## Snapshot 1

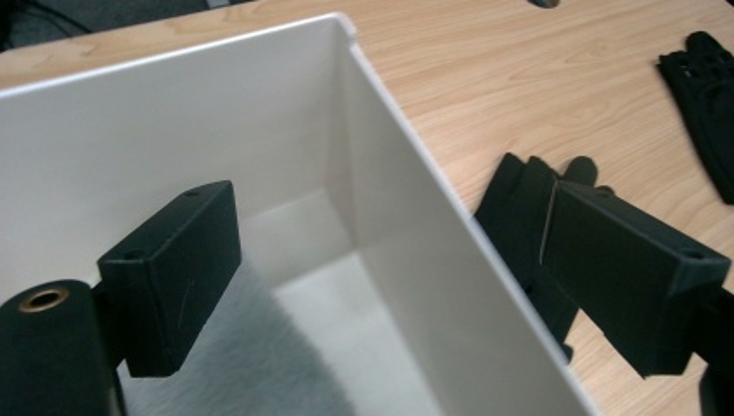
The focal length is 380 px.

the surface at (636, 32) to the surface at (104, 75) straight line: 53.1 centimetres
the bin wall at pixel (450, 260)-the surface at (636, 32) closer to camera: the bin wall at pixel (450, 260)
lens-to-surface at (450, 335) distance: 17.9 centimetres
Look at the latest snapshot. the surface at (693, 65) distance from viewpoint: 38.9 centimetres
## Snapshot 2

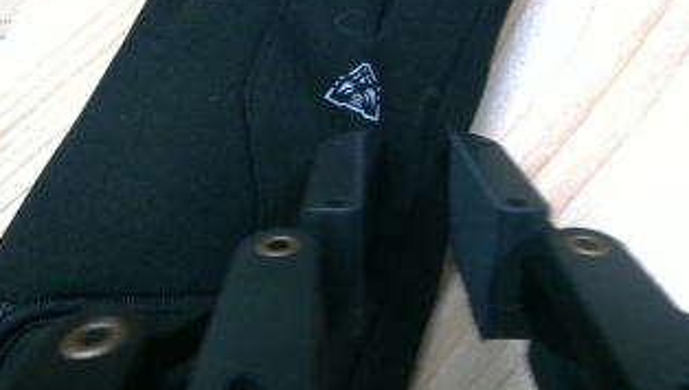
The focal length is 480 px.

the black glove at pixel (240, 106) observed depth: 11.1 centimetres
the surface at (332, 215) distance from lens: 7.5 centimetres
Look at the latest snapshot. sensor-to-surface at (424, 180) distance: 10.1 centimetres
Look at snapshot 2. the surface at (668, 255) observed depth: 10.0 centimetres
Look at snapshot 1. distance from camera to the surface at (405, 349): 24.2 centimetres
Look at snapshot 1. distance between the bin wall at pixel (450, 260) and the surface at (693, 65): 42.3 centimetres
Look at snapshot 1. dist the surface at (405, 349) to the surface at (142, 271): 20.6 centimetres
